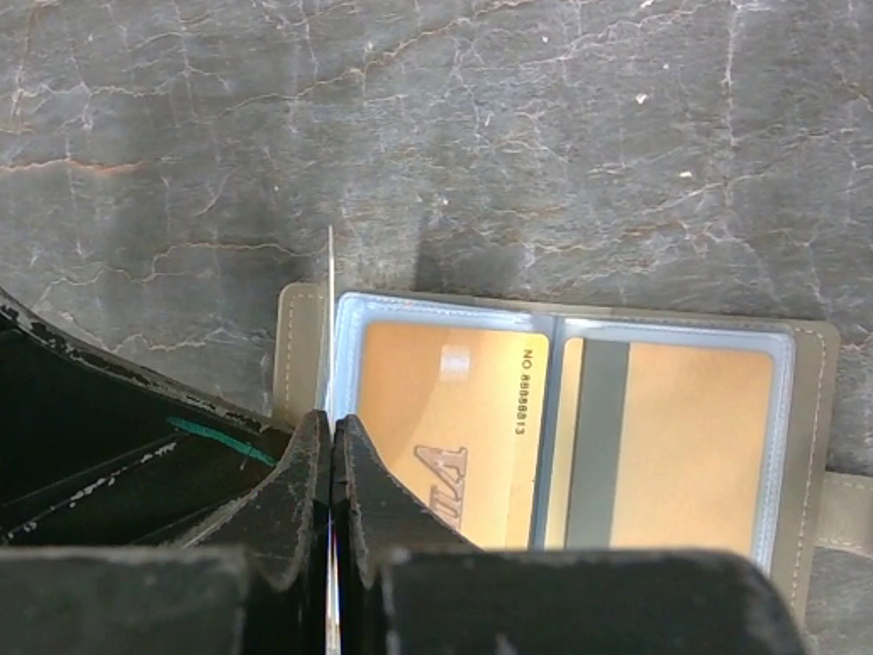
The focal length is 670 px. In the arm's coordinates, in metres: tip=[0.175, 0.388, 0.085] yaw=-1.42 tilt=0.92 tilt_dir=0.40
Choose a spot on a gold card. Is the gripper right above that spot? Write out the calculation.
Gold card: at (451, 397)
Spot straight below the gripper: (385, 411)
Offset right in the picture ≈ 0.019 m
Offset up in the picture ≈ 0.004 m
Picture right, in the arm's axes = (cos(yaw), sin(yaw)) = (cos(-1.42), sin(-1.42)) = (0.150, -0.989)
Picture up, in the arm's axes = (-sin(yaw), cos(yaw)) = (0.989, 0.150)
Move = offset right × picture right + offset up × picture up = 0.019 × (0.150, -0.989) + 0.004 × (0.989, 0.150) = (0.007, -0.018) m
New position = tip + move = (0.175, 0.388) + (0.007, -0.018) = (0.182, 0.370) m
Length of the move = √(0.007² + (-0.018)²) = 0.019 m
Lined up (within 0.02 m)? 0.019 < 0.02, so yes
